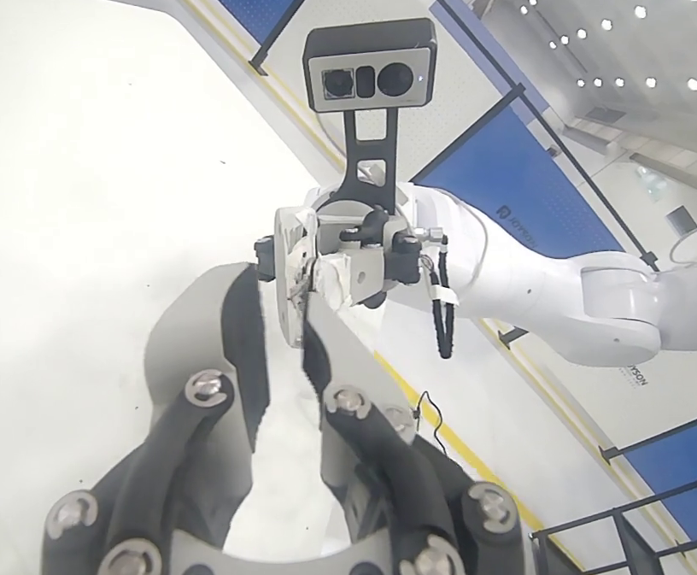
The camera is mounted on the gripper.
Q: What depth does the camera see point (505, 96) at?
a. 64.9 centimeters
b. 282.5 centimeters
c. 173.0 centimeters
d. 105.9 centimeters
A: b
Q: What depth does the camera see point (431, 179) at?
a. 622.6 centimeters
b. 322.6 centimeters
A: b
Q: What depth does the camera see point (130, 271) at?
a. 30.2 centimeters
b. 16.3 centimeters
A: a
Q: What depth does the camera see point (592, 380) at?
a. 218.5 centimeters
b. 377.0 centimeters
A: b
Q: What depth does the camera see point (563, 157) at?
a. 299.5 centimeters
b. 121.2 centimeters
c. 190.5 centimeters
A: a
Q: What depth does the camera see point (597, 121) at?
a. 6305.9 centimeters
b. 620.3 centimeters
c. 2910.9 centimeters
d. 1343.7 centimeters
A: b
